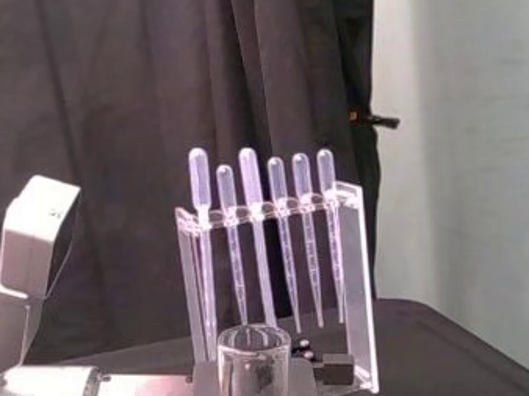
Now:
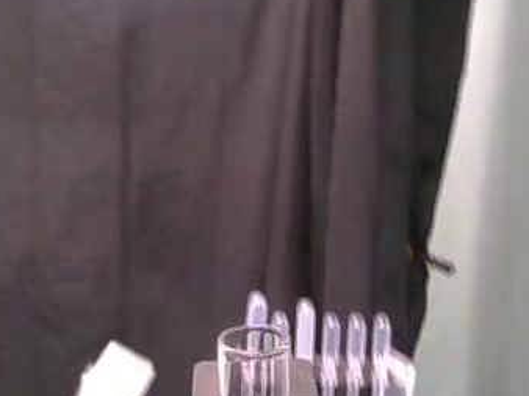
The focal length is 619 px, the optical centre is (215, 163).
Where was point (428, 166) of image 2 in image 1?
[356, 29]
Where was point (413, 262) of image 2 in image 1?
[358, 123]
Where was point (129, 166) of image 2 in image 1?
[61, 90]
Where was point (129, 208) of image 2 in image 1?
[70, 133]
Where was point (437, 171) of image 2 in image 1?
[366, 32]
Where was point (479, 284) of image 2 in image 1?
[425, 135]
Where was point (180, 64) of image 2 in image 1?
out of view
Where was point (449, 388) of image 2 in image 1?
[415, 242]
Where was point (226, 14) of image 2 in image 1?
out of view
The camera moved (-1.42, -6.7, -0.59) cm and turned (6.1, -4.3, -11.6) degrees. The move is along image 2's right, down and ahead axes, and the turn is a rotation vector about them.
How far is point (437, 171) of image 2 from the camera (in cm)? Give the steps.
In image 1: (366, 32)
Lens distortion: small
Without the rotation = (366, 32) rotated by (-6.1, 4.3, 11.6) degrees = (430, 135)
Disparity in y = 135 - 171 = -36 px
Pixels from centre = 135 - 163 = -28 px
Depth = (focal length · move down - pixels from centre · move ahead) / disparity = (619 · (-6.7) - (-28) · (-0.59)) / (-36) = (-4147.3 - 16.52) / (-36) = -4163.82 / (-36) = 115.7 cm
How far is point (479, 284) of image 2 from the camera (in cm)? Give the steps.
In image 1: (425, 135)
Lens distortion: small
Without the rotation = (425, 135) rotated by (-6.1, 4.3, 11.6) degrees = (474, 250)
Disparity in y = 250 - 284 = -34 px
Pixels from centre = 250 - 163 = 87 px
Depth = (focal length · move down - pixels from centre · move ahead) / disparity = (619 · (-6.7) - 87 · (-0.59)) / (-34) = (-4147.3 - (-51.33)) / (-34) = -4095.97 / (-34) = 120.5 cm
